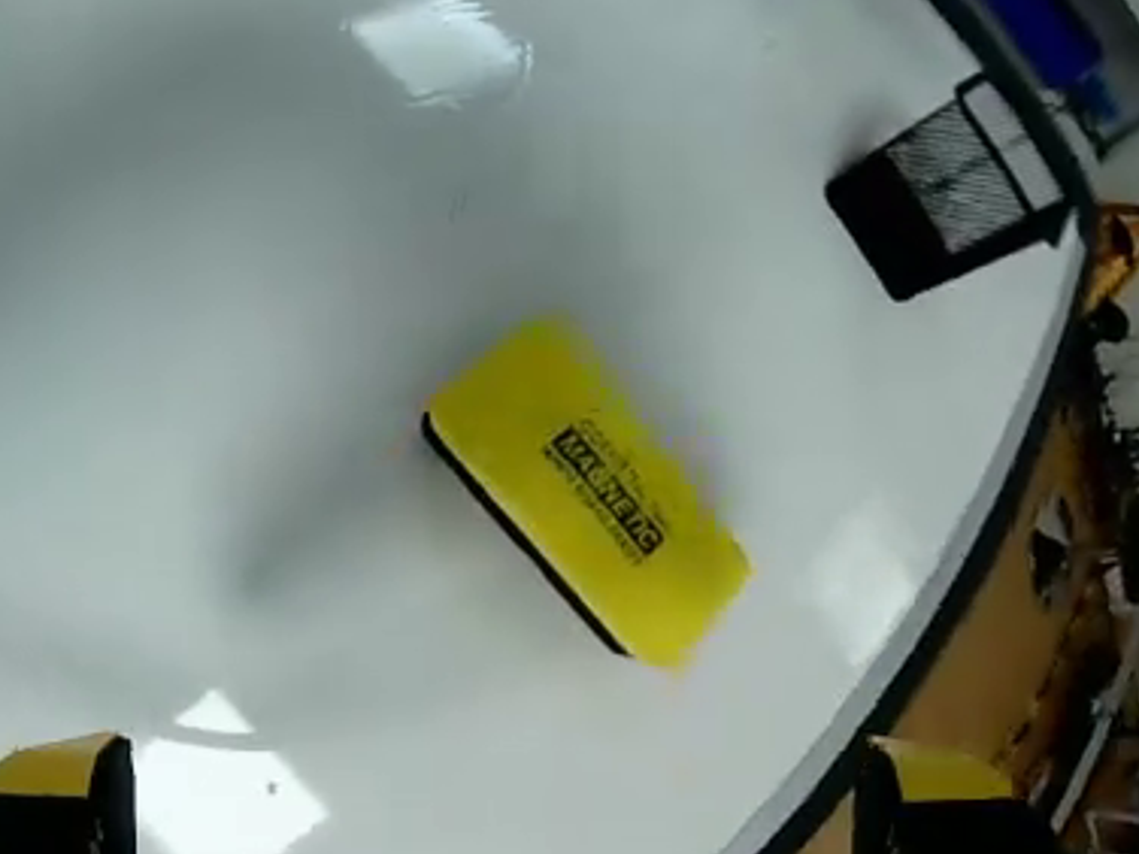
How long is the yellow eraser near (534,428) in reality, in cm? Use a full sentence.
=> The length of the yellow eraser near (534,428) is about 11 centimeters.
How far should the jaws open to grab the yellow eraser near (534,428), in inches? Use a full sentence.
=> A gripper closing on the yellow eraser near (534,428) needs an opening of about 2 inches.
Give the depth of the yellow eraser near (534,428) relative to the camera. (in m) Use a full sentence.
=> The yellow eraser near (534,428) lies at roughly 0.18 meters from the camera.
